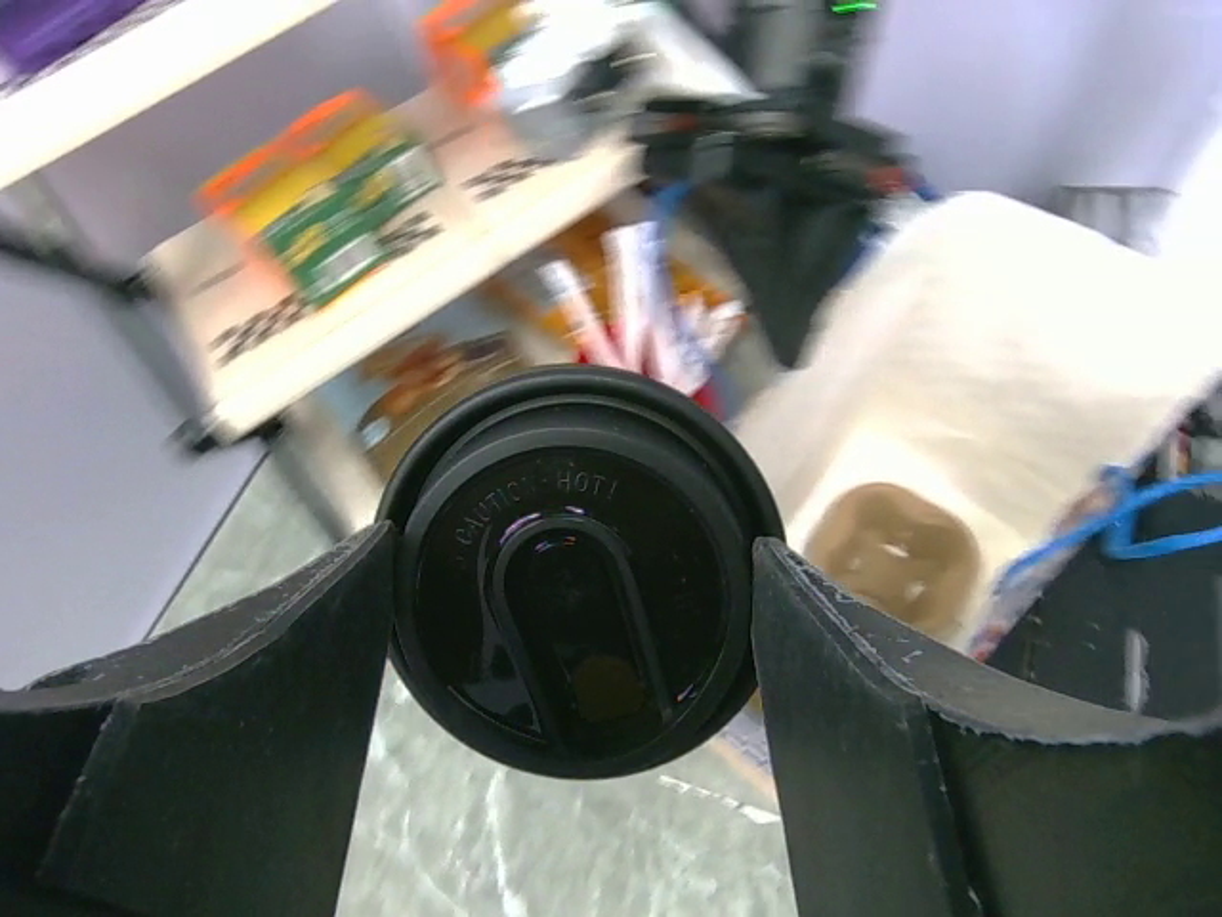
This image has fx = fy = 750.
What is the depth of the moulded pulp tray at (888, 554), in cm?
53.4
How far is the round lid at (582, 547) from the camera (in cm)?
15.2
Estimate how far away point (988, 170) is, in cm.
76.1
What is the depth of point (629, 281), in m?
0.573
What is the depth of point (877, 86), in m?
0.731
